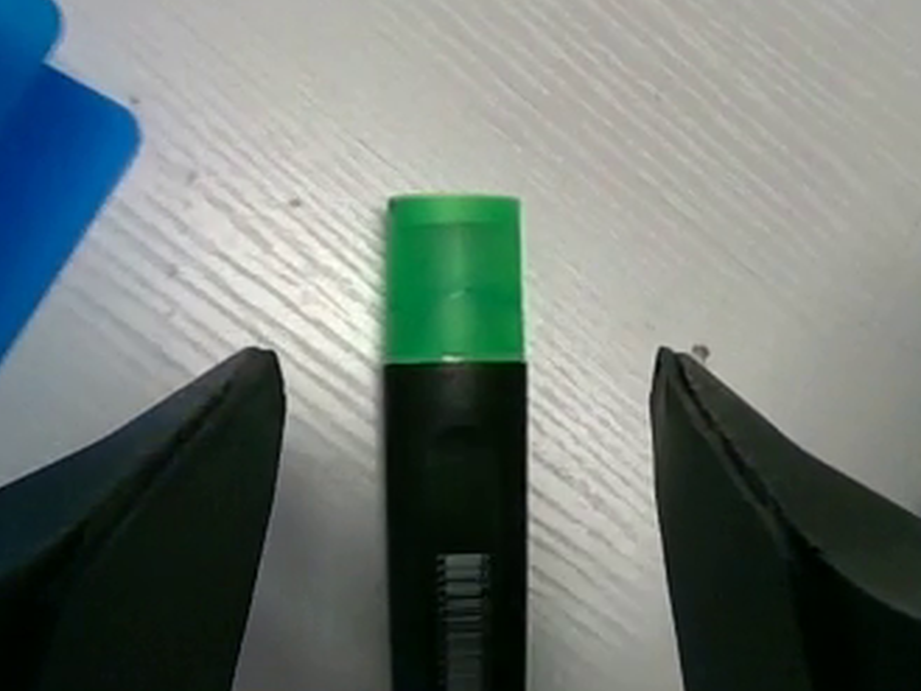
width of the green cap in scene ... 2.5 centimetres.
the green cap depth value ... 20.5 centimetres.
